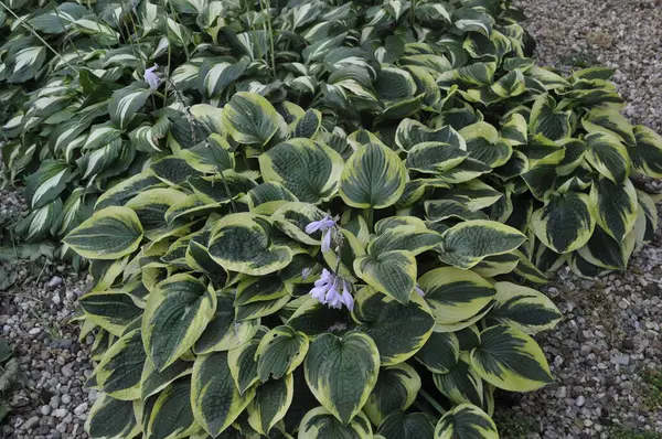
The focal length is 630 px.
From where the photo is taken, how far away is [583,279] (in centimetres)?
267

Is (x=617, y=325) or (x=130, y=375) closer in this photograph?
(x=130, y=375)

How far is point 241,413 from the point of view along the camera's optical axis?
203 cm

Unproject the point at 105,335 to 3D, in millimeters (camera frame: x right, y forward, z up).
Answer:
(-866, 2434, -447)

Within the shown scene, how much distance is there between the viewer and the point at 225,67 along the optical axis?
2953 millimetres

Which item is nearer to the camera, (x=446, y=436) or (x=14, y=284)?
(x=446, y=436)

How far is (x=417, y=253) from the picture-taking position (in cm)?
210

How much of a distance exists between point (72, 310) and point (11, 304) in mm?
283

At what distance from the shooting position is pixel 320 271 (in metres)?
2.19

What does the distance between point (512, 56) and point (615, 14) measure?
1.27 metres

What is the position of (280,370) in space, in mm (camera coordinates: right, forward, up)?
(-154, 1944, -462)

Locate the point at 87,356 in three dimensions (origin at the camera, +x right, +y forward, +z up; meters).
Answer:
(-0.97, 2.54, -0.55)

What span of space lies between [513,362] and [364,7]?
2251 millimetres

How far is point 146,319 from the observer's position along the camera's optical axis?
2012mm

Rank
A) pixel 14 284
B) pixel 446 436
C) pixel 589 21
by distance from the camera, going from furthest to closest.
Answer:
pixel 589 21 > pixel 14 284 > pixel 446 436

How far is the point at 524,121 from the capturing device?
2.78 metres

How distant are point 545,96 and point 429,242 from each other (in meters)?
1.26

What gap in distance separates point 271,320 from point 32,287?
1274mm

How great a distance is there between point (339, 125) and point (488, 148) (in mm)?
672

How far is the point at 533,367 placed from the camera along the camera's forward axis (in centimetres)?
207

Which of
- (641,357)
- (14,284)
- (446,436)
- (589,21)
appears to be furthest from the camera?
(589,21)

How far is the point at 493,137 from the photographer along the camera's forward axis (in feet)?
8.92

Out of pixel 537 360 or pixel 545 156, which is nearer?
pixel 537 360
